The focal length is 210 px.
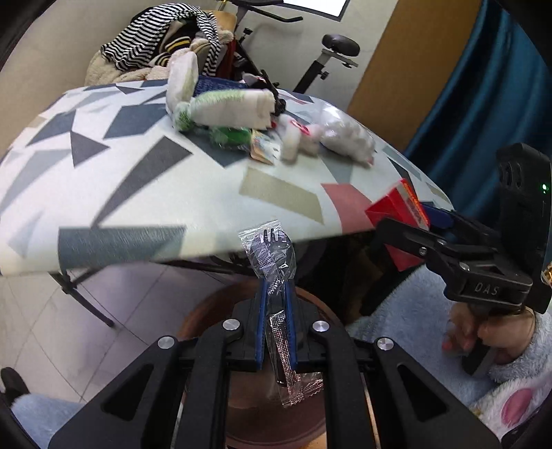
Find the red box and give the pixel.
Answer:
(400, 207)

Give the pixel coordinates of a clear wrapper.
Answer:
(271, 256)

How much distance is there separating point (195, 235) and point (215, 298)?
0.517ft

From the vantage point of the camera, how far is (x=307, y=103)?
54.7 centimetres

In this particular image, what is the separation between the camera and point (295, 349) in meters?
0.072

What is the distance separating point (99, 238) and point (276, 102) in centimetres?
35.0

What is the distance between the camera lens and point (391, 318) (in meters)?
0.270

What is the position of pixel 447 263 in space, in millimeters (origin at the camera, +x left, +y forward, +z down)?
(-100, 91, 19)

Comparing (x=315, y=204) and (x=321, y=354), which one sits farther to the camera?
(x=315, y=204)

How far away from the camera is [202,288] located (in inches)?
24.23

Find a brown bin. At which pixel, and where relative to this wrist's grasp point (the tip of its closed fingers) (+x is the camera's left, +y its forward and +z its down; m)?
(276,408), offset (-0.004, 0.208, 0.349)

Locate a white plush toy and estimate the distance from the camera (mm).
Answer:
(297, 138), 243 mm

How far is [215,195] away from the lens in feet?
0.602

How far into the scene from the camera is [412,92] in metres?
0.540

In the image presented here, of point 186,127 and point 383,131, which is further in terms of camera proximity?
point 383,131

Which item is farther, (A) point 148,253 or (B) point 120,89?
(B) point 120,89

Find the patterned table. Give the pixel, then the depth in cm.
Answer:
(104, 180), 15.3 cm

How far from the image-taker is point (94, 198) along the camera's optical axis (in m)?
0.138

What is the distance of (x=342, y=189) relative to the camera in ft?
0.839

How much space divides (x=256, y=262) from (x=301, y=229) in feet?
0.229

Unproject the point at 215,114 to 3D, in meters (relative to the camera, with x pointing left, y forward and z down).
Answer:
(0.065, 0.203, -0.127)

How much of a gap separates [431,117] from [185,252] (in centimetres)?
87.3

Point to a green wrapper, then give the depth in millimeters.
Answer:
(231, 135), 229 millimeters
